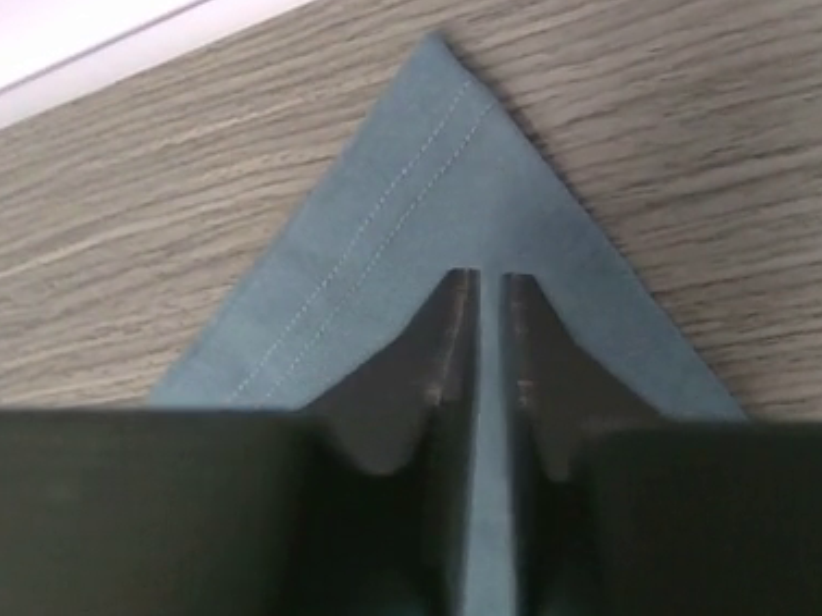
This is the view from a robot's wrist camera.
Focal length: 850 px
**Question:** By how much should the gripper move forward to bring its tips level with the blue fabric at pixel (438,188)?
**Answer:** 2.8 cm forward.

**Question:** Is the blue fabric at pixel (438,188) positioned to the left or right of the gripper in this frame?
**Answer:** The blue fabric at pixel (438,188)? left.

